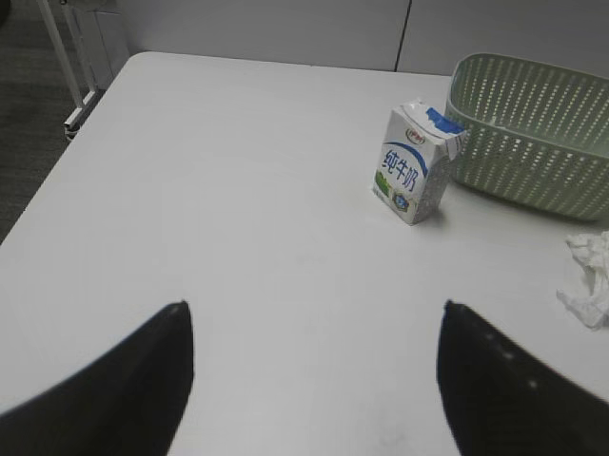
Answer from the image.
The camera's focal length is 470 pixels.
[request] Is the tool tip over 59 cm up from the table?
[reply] No.
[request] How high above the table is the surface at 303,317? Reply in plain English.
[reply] Relative to the table, the height of the surface at 303,317 is 0.0 cm.
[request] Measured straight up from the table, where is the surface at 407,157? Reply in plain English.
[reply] Relative to the table, the height of the surface at 407,157 is 7.0 cm.
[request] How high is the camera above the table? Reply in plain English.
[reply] The lens's height over the table is 34.8 cm.
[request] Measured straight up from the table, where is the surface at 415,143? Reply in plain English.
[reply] Measured up from the table, the surface at 415,143 is at 8.8 cm.
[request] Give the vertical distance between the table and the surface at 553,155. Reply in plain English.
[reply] The surface at 553,155 is 8.4 cm above the table.
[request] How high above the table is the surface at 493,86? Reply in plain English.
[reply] The surface at 493,86 is 6.0 cm above the table.
